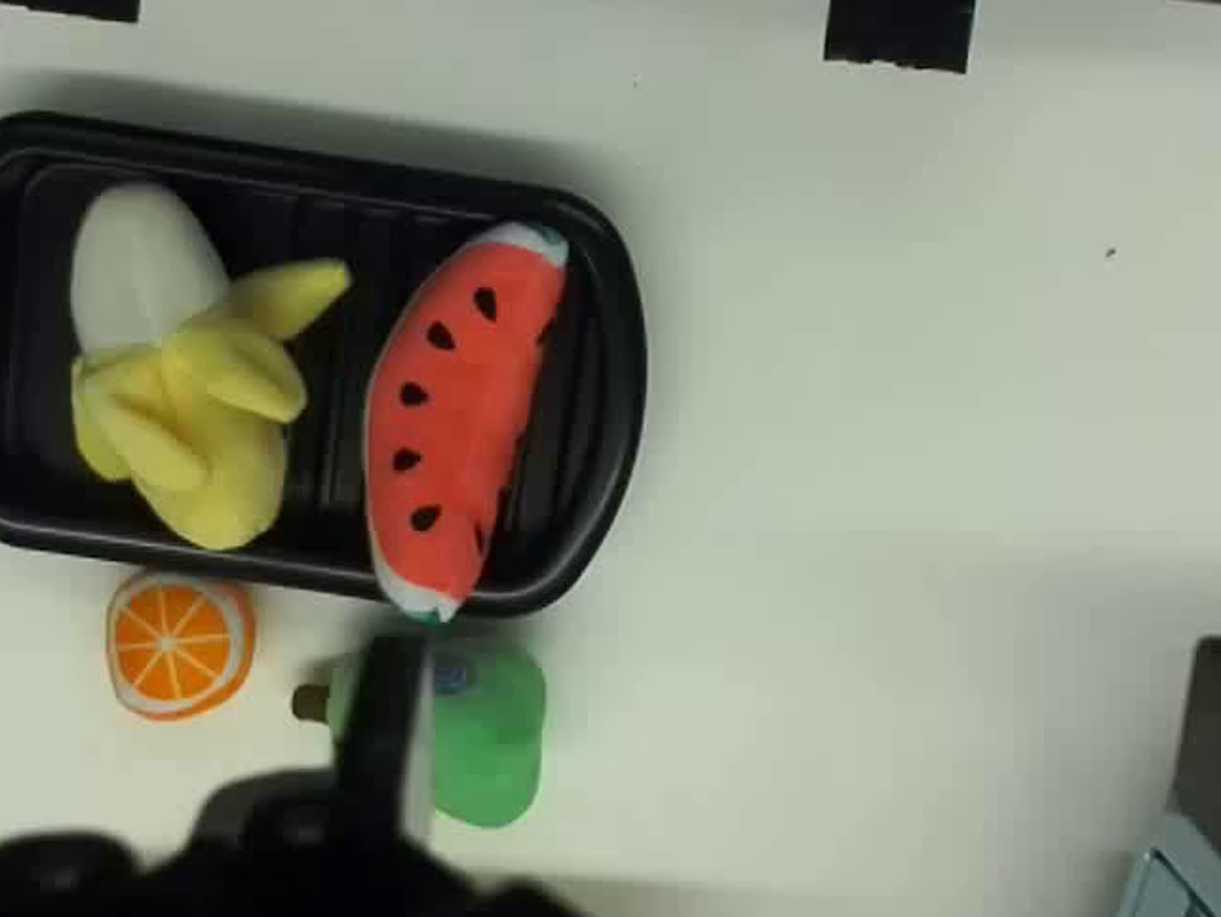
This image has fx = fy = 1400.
gripper opening for the watermelon-slice toy at (459,415) (millimetres) = 54
the watermelon-slice toy at (459,415) measured length (millimetres) = 129
distance from the black pan at (299,179) to the banana toy at (194,387) (millimetres) = 79
